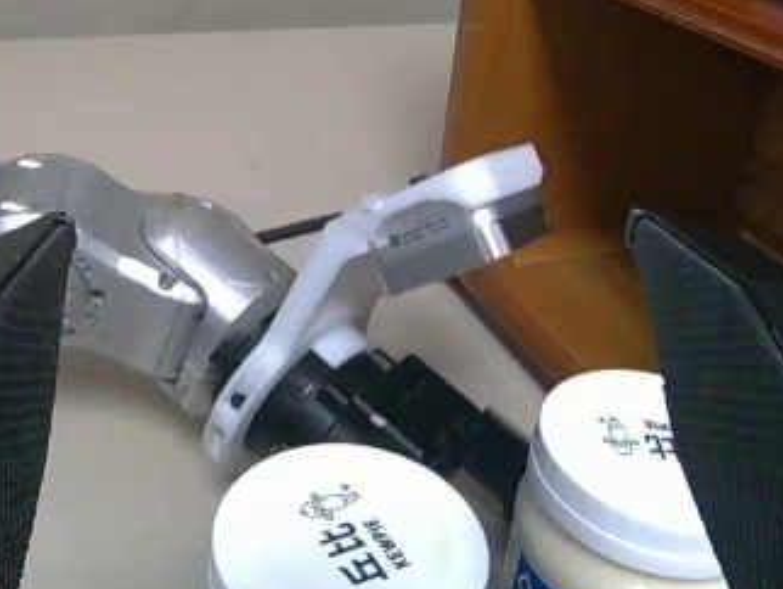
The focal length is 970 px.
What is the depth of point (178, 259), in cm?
29.9
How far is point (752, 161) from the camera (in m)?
0.435
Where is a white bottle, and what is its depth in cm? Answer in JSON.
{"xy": [346, 548], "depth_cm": 17.9}
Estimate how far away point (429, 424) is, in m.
0.266
